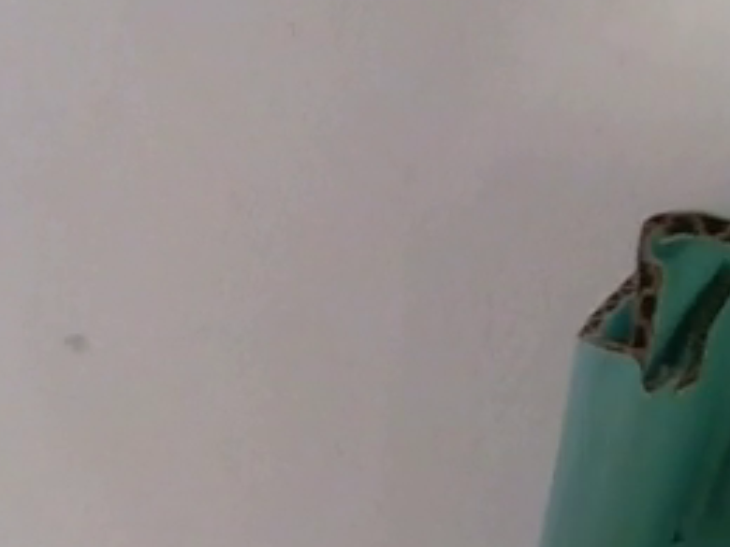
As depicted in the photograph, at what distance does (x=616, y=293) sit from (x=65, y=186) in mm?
84

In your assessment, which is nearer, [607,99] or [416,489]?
[607,99]

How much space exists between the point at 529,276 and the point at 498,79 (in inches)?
0.87

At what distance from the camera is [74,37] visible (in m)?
0.155

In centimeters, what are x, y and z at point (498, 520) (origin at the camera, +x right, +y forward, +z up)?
(1.6, 13.2, -3.0)

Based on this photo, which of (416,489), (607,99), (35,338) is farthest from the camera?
(35,338)

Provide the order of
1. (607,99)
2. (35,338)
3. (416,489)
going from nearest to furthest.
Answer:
1. (607,99)
2. (416,489)
3. (35,338)

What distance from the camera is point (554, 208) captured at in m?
0.120

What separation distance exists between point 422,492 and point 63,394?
62 millimetres

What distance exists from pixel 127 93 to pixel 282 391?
45 millimetres

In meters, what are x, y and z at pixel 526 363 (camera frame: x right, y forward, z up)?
(0.019, 0.126, -0.010)

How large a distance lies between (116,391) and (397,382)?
4.9 cm

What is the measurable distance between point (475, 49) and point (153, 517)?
0.086 m

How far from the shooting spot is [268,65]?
0.138 m

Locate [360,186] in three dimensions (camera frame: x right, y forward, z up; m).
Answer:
(0.000, 0.134, 0.010)

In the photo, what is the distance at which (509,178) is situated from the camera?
0.403 ft

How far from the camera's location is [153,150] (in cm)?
15.1

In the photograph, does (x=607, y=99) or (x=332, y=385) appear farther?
(x=332, y=385)

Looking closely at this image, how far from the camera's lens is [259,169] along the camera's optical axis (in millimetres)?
142

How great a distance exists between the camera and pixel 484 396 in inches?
5.11

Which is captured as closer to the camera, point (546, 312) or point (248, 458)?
point (546, 312)

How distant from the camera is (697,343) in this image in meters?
0.103

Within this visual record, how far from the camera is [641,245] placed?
114mm
